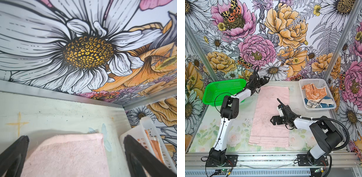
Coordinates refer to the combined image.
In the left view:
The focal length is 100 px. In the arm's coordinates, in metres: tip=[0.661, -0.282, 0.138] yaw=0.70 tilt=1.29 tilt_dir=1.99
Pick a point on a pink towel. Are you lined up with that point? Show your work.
Pink towel: at (68, 153)
Where the gripper would land, going straight down: (23, 157)
Offset right in the image ≈ 0.093 m
Offset up in the image ≈ 0.014 m
Image right, in the arm's axes = (cos(yaw), sin(yaw)) = (cos(0.70), sin(0.70)) = (0.765, 0.644)
Image up, in the arm's axes = (-sin(yaw), cos(yaw)) = (-0.644, 0.765)
Move = offset right × image right + offset up × image up = 0.093 × (0.765, 0.644) + 0.014 × (-0.644, 0.765) = (0.062, 0.071) m
Goal = tip + move = (0.661, -0.282) + (0.062, 0.071) = (0.723, -0.211) m
Length of the move = √(0.062² + 0.071²) = 0.094 m
Lined up (within 0.02 m)? 0.094 ≥ 0.02, so no
